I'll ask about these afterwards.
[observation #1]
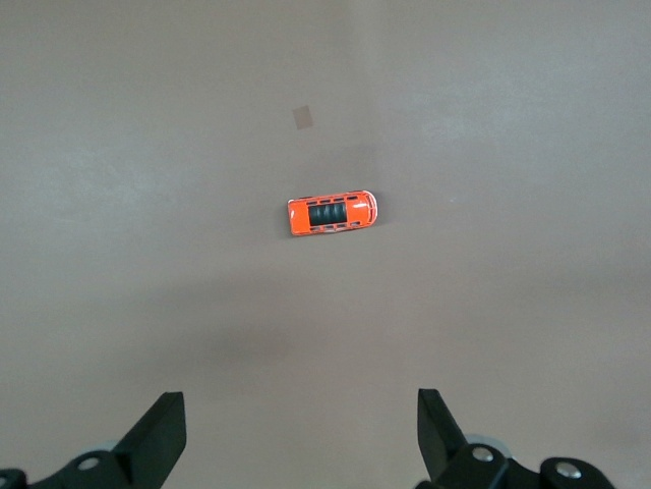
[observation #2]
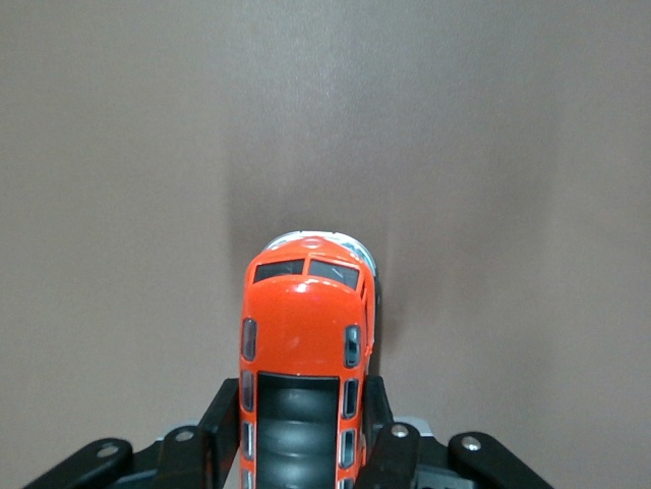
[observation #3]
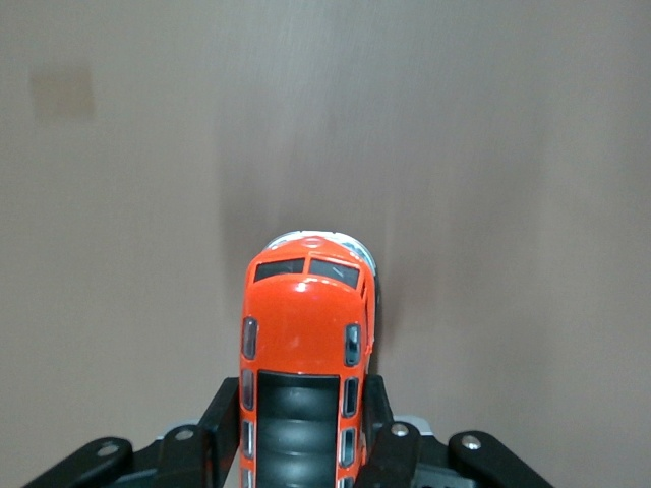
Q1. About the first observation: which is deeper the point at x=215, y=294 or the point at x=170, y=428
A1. point at x=215, y=294

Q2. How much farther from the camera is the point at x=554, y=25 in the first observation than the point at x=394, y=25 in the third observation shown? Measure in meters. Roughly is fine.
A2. 0.37

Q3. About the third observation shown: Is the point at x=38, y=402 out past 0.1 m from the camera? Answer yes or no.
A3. yes

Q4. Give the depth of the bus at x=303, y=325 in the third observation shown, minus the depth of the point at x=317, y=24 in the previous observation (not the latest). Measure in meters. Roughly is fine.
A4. -0.04

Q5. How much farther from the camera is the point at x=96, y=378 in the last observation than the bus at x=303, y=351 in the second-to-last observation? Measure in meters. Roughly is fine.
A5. 0.06

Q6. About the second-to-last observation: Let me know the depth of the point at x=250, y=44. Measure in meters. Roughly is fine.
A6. 0.16

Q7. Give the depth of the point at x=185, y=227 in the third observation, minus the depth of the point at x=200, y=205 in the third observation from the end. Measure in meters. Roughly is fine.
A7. -0.41

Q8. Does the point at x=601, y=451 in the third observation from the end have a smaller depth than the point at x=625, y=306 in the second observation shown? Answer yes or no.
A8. no

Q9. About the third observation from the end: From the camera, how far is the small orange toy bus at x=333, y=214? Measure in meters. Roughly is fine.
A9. 0.53

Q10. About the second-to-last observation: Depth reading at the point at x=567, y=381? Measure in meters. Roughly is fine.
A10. 0.17

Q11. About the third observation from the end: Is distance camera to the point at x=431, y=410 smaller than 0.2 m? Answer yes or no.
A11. yes

